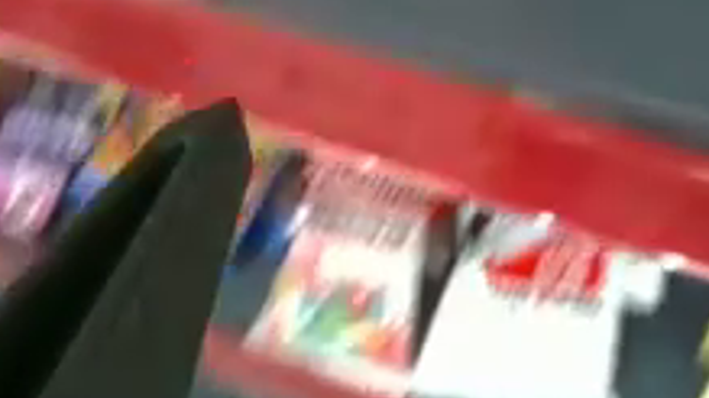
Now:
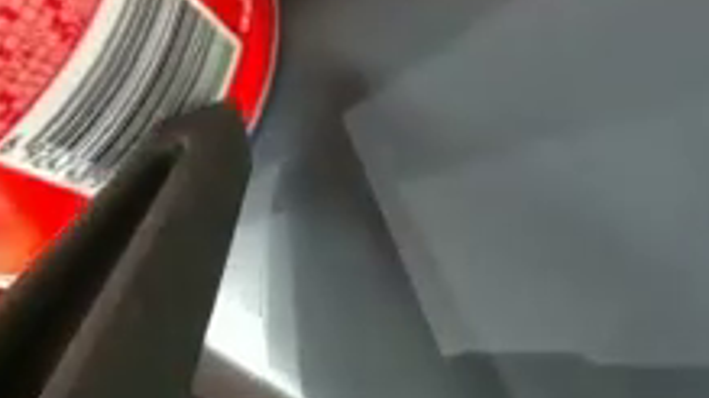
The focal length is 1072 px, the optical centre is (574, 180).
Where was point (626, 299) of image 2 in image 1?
out of view
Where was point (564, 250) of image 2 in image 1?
out of view
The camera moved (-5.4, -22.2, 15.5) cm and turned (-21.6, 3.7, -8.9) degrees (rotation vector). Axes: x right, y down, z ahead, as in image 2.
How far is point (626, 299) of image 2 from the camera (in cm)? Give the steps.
Same point in image 1: out of view, so can't triangulate
Estimated depth ~ 13.9 cm
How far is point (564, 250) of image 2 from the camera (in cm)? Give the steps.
Same point in image 1: out of view, so can't triangulate
Estimated depth ~ 14.1 cm
